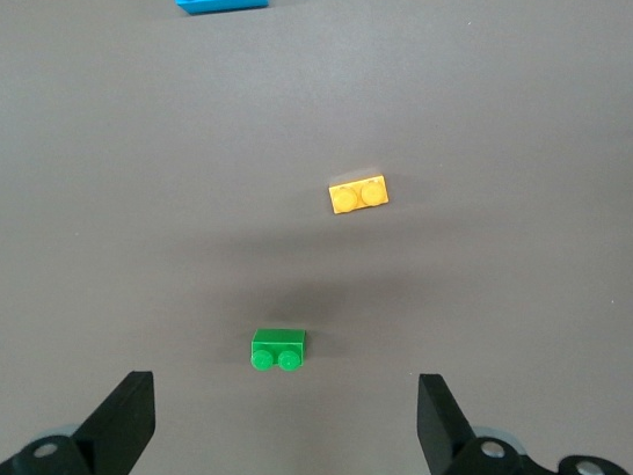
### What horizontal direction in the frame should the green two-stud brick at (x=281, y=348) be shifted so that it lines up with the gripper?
right

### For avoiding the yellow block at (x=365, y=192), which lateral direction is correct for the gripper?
left

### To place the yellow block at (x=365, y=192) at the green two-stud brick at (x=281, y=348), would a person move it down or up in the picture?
down

